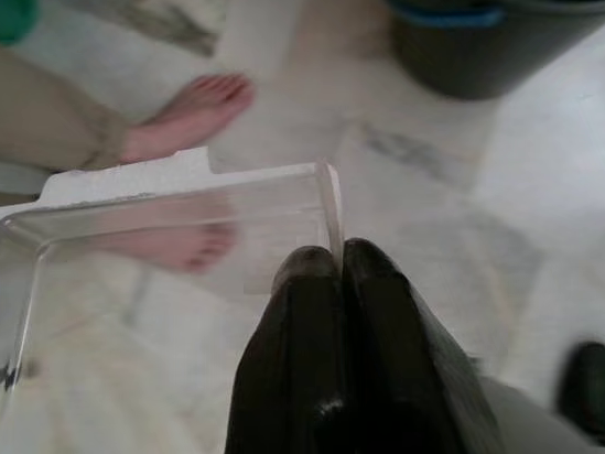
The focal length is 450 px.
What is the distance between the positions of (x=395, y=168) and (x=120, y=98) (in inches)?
18.97

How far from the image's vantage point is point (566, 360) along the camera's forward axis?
586mm

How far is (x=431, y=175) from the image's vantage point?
0.64 meters

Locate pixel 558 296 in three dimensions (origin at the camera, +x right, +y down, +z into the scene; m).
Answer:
(0.342, 0.094, 0.598)

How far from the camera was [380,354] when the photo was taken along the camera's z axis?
6.2cm

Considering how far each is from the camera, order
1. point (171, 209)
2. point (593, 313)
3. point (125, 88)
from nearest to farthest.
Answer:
point (171, 209), point (593, 313), point (125, 88)

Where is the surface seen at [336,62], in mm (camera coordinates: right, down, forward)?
(53, -255, 689)

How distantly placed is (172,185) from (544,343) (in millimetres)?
611

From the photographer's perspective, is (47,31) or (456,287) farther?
(47,31)

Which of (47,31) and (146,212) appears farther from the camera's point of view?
(47,31)

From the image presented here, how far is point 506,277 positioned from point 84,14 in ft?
2.77

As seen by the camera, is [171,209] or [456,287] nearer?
[171,209]

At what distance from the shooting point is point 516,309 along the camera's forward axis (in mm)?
600

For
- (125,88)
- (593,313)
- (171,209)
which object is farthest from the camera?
(125,88)

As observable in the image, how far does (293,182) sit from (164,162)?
4.2cm

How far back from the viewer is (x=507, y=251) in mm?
611

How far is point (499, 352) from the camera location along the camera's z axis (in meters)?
0.59

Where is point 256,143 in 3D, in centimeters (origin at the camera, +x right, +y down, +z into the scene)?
(-7.0, -12.6, 67.5)

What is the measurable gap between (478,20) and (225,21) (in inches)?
18.30

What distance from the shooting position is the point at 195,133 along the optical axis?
2.165 ft

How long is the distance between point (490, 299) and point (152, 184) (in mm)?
574

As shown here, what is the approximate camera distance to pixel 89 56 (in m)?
0.80

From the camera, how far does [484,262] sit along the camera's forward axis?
611mm
